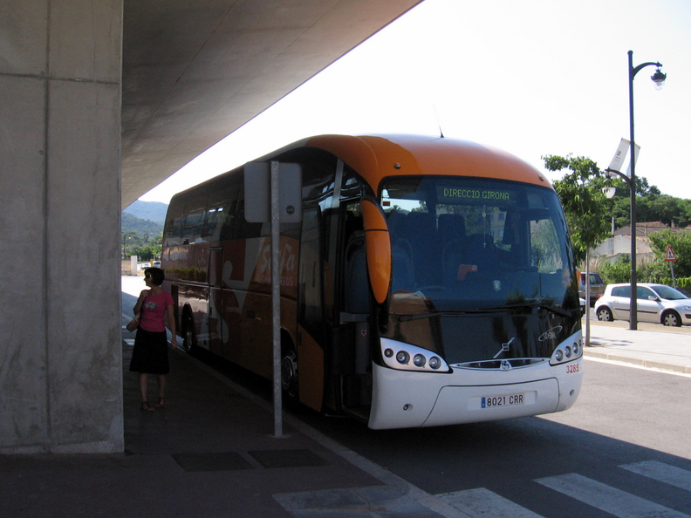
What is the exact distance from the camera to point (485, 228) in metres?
7.04

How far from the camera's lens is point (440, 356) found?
6.57 meters

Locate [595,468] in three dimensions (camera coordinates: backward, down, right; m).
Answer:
(-6.52, 2.01, 2.40)

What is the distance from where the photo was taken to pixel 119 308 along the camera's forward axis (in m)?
6.14

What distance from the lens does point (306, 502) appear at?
5.11 m

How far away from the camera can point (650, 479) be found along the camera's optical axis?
619 cm

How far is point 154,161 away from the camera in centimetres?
2961

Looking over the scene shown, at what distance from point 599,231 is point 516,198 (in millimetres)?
10619

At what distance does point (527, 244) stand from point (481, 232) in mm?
593

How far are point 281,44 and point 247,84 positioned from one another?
10.6 feet

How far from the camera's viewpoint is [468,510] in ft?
17.3

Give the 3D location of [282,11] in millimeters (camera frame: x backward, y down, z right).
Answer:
(-10833, -3943, -1008)

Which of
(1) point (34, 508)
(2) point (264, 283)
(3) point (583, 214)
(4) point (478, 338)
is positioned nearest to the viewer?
(1) point (34, 508)

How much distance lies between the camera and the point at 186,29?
11505 millimetres

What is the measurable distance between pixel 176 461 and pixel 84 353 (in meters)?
1.27

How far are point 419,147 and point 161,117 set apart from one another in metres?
13.9

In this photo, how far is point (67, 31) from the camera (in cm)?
594

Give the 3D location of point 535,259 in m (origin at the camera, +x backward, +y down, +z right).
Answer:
(-7.19, 0.00, 2.01)

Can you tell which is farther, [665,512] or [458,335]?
[458,335]

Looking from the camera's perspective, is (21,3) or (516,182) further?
(516,182)

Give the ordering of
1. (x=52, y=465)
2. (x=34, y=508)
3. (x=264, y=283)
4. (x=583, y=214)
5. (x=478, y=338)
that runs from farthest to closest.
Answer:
(x=583, y=214)
(x=264, y=283)
(x=478, y=338)
(x=52, y=465)
(x=34, y=508)

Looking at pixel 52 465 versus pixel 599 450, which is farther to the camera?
pixel 599 450

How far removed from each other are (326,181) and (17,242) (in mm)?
3417
